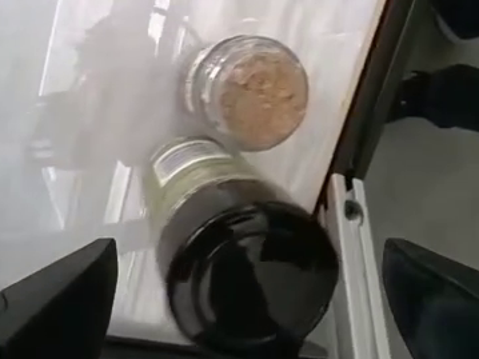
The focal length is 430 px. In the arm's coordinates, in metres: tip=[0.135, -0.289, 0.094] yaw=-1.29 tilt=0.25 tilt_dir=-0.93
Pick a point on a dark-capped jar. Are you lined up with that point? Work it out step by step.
Dark-capped jar: pixel (244, 268)
Where the gripper would land: (254, 260)
Offset right in the picture ~ -0.004 m
Offset up in the picture ~ 0.001 m
Picture right, in the arm's axes = (cos(yaw), sin(yaw)) = (cos(-1.29), sin(-1.29)) = (0.277, -0.961)
Picture up, in the arm's axes = (-sin(yaw), cos(yaw)) = (0.961, 0.277)
Move = offset right * picture right + offset up * picture up = -0.004 * (0.277, -0.961) + 0.001 * (0.961, 0.277) = (0.000, 0.004) m
Goal = tip + move = (0.135, -0.289) + (0.000, 0.004) = (0.135, -0.285) m
Length of the move = sqrt(0.000**2 + 0.004**2) = 0.004 m
Lined up (within 0.02 m)? 0.004 < 0.02, so yes
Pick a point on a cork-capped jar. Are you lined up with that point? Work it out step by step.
Cork-capped jar: pixel (244, 72)
Where the gripper would land: (254, 260)
Offset right in the picture ~ 0.010 m (measured parallel to the ground, though from here the point appears left of the landing spot)
Offset up in the picture ~ 0.046 m
Picture right, in the arm's axes = (cos(yaw), sin(yaw)) = (cos(-1.29), sin(-1.29)) = (0.277, -0.961)
Picture up, in the arm's axes = (-sin(yaw), cos(yaw)) = (0.961, 0.277)
Move = offset right * picture right + offset up * picture up = 0.010 * (0.277, -0.961) + 0.046 * (0.961, 0.277) = (0.047, 0.003) m
Goal = tip + move = (0.135, -0.289) + (0.047, 0.003) = (0.182, -0.286) m
Length of the move = sqrt(0.047**2 + 0.003**2) = 0.047 m
Lined up (within 0.02 m)? 0.047 >= 0.02, so no
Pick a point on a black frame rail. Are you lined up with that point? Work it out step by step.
Black frame rail: pixel (368, 102)
Where the gripper would land: (254, 260)
Offset right in the picture ~ 0.093 m
Offset up in the picture ~ 0.030 m
Picture right, in the arm's axes = (cos(yaw), sin(yaw)) = (cos(-1.29), sin(-1.29)) = (0.277, -0.961)
Picture up, in the arm's axes = (-sin(yaw), cos(yaw)) = (0.961, 0.277)
Move = offset right * picture right + offset up * picture up = 0.093 * (0.277, -0.961) + 0.030 * (0.961, 0.277) = (0.055, -0.081) m
Goal = tip + move = (0.135, -0.289) + (0.055, -0.081) = (0.190, -0.370) m
Length of the move = sqrt(0.055**2 + (-0.081)**2) = 0.098 m
Lined up (within 0.02 m)? 0.098 >= 0.02, so no
